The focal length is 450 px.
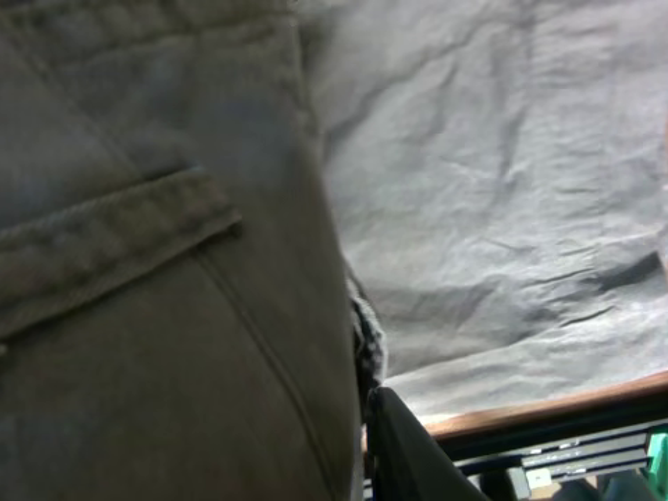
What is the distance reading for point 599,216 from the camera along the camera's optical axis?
0.228m

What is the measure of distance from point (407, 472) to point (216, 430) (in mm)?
39

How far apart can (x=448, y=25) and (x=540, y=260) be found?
0.440 feet

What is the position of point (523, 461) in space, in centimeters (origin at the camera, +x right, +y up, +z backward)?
(13.9, -15.4, -32.8)

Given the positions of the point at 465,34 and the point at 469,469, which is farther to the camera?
the point at 469,469

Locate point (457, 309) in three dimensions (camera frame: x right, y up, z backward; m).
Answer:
(0.072, -0.035, -0.265)

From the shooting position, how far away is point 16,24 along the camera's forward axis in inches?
6.20

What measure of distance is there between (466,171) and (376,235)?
5.5cm

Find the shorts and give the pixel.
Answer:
(96,280)

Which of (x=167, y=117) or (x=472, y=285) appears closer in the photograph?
(x=167, y=117)

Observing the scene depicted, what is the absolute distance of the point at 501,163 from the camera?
21.1 cm

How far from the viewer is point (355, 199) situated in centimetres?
22.1

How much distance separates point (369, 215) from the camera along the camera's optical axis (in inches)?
8.92

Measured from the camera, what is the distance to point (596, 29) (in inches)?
6.97

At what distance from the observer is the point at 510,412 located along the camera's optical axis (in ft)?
1.063

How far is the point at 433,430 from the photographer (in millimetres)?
337

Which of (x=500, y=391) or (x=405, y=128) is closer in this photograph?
(x=405, y=128)

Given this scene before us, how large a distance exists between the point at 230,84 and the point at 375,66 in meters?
0.059
